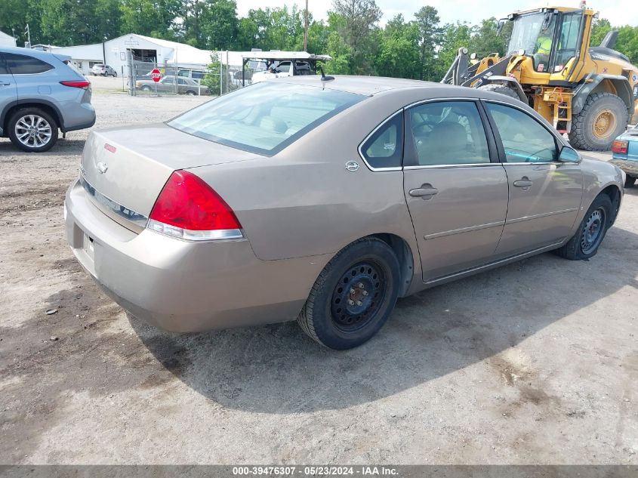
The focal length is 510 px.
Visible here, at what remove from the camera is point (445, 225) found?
11.4ft

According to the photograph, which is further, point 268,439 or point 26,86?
point 26,86

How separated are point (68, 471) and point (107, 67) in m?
68.3

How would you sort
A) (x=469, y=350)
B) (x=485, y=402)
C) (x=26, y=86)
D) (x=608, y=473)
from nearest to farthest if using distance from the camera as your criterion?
(x=608, y=473) → (x=485, y=402) → (x=469, y=350) → (x=26, y=86)

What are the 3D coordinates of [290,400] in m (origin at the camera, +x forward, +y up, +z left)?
(2.77, -0.88, 0.16)

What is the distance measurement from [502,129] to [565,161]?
876 millimetres

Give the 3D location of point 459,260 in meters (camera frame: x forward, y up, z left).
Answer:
(3.73, -0.15, -1.03)

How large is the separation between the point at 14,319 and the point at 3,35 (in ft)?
243

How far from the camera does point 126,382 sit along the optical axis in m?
2.83

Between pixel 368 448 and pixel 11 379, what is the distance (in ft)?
6.43

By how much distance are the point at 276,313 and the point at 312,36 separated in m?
67.7

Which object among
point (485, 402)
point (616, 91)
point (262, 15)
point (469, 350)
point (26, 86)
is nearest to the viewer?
point (485, 402)

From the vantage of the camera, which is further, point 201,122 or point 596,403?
point 201,122

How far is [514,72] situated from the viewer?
12.8 metres

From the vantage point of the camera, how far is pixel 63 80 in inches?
351

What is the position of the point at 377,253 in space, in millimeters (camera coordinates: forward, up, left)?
(3152, -89, -364)

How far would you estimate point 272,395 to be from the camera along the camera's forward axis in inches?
110

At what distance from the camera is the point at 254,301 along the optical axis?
2.69 m

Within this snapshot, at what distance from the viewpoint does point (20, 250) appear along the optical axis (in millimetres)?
4500

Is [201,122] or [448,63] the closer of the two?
[201,122]

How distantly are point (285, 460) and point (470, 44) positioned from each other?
6604 centimetres

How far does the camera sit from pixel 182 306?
2.52 metres

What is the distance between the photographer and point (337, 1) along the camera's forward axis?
5569cm
